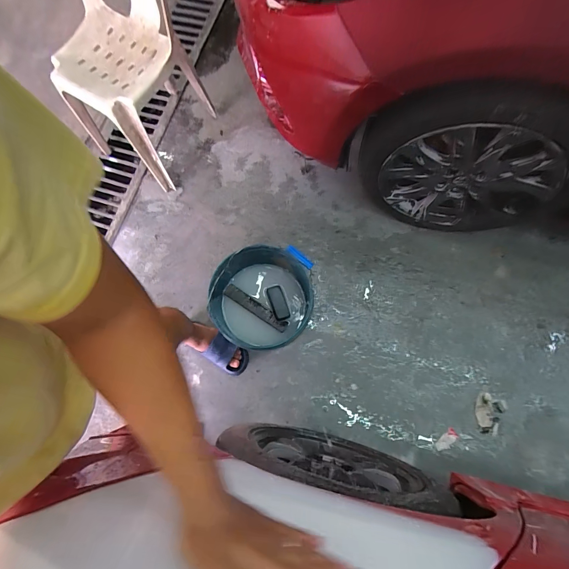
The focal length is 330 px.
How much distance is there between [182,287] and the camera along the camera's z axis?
1.33 meters

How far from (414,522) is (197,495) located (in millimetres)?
338

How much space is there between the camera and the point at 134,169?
1550 mm

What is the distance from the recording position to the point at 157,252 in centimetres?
140.7

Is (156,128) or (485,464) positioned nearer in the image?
(485,464)

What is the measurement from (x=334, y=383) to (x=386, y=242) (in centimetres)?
59.3

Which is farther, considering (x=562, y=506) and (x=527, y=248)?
(x=527, y=248)

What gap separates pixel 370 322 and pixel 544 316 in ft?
2.19

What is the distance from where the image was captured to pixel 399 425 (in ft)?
3.63

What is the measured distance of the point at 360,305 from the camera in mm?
1246

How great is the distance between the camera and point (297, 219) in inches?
54.91

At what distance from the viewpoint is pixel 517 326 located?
124.9cm

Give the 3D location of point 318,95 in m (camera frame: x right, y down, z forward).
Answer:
(0.122, -0.680, 1.227)

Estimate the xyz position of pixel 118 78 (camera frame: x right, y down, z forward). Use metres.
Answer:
(-0.618, -0.761, 1.247)

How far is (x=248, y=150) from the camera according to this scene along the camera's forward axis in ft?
5.05

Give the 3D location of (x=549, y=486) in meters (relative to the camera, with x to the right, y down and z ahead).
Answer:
(0.910, 0.697, 1.106)

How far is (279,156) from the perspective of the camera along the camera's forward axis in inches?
59.15

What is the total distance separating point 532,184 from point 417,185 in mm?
310

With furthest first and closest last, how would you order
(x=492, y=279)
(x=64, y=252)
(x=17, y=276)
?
(x=492, y=279)
(x=64, y=252)
(x=17, y=276)

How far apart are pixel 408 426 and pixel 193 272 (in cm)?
100.2

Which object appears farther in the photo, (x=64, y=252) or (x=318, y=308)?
(x=318, y=308)

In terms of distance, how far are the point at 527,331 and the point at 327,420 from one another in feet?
2.72

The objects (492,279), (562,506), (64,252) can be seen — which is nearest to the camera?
(64,252)
